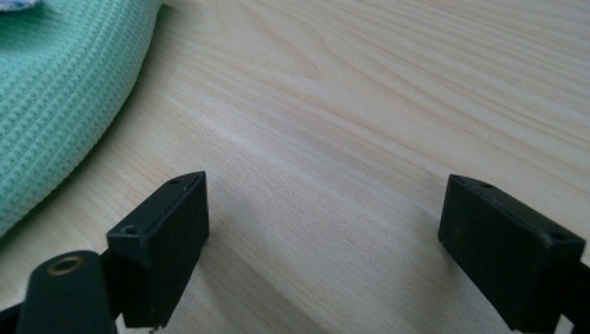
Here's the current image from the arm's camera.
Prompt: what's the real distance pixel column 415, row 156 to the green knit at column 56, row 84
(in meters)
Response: My estimate is 0.133 meters.

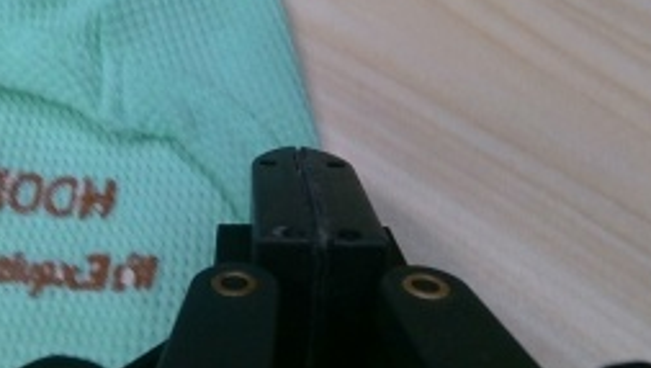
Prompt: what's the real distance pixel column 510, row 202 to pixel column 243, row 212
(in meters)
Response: My estimate is 0.063 meters.

